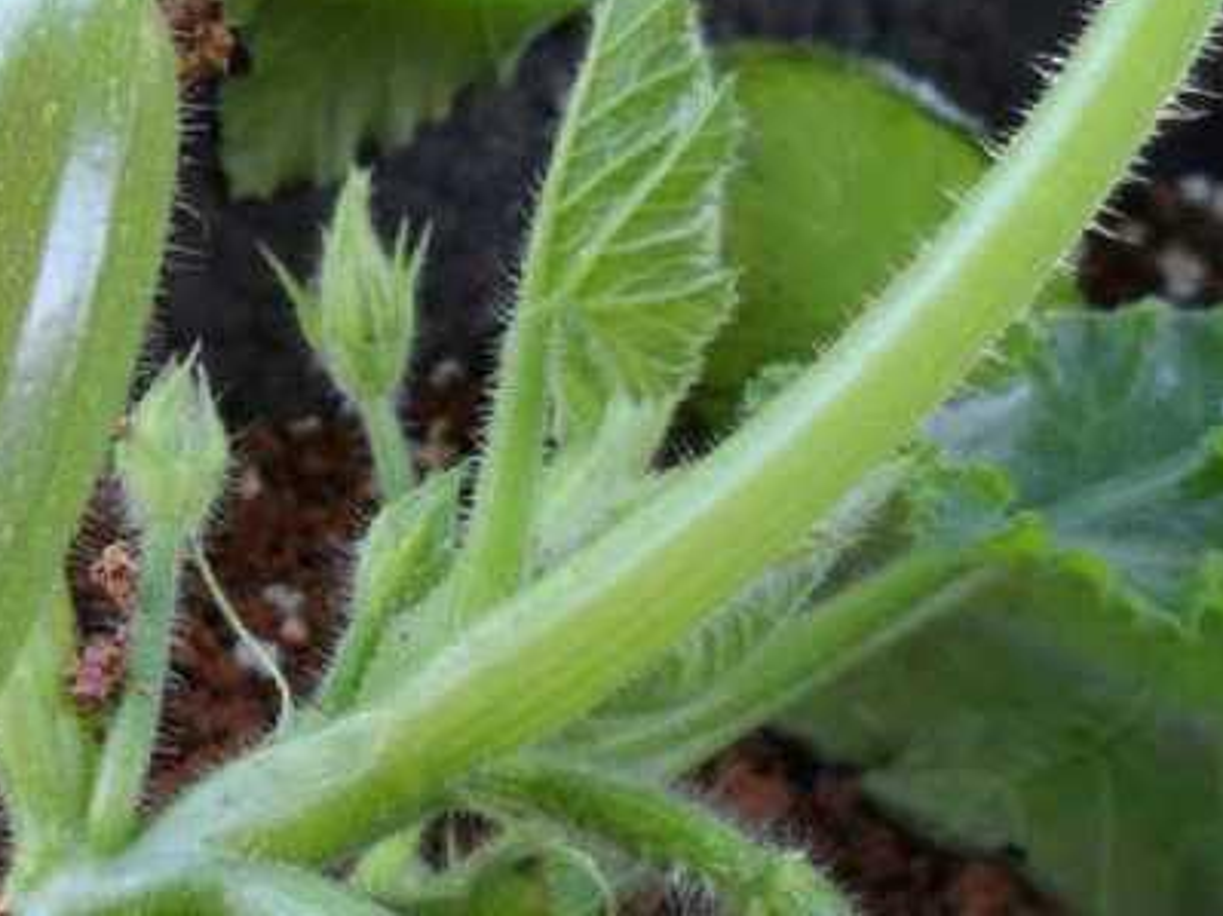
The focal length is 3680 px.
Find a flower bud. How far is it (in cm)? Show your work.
Location: (360, 298)
Endpoints: (357, 170), (363, 405)
Span in the image = √((363 − 357)² + (405 − 170)²) = 235 px
True span ≈ 4.1 cm
Distance from the camera = focal length × true span / span in the image = 3680 × 4.1 / 235 = 64.2 cm
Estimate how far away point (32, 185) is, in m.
0.527
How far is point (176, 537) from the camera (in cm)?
60.1
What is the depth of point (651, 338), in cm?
60.7
